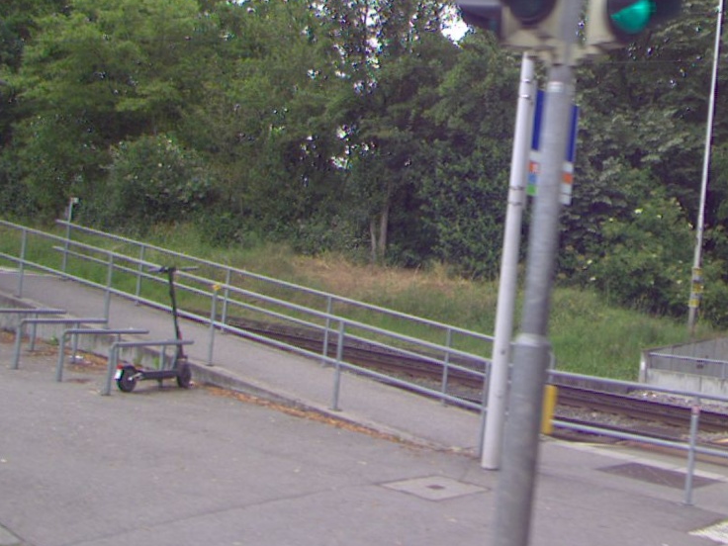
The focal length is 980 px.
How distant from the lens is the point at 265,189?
30.7m

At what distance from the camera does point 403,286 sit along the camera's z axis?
81.3ft

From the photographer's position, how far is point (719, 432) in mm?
14023

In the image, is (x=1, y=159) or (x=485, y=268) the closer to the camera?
(x=485, y=268)

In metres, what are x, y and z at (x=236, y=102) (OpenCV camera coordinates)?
(-3.68, -4.91, 30.34)

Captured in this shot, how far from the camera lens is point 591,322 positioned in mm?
20460

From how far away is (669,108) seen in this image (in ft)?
82.1

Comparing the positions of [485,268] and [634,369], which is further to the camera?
[485,268]

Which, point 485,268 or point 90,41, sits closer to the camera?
point 485,268

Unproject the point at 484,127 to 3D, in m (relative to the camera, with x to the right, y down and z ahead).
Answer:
(2.98, -3.45, 23.89)

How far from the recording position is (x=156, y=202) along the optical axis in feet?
106

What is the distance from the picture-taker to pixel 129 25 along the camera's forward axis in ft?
115

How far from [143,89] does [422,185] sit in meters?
13.0

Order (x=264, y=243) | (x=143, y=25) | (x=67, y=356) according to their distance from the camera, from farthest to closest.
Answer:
(x=143, y=25) → (x=264, y=243) → (x=67, y=356)

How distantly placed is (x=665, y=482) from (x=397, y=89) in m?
18.4

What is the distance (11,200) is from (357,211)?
17301 mm

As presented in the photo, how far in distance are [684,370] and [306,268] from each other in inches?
445

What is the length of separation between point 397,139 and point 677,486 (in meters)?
17.5

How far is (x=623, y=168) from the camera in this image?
24241 mm

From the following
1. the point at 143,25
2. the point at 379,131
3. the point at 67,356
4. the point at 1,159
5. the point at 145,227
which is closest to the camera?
the point at 67,356

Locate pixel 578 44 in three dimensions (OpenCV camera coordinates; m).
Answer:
(0.88, -0.91, 3.94)

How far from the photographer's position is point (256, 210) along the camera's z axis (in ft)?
103

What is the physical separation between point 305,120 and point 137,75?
9.33 metres
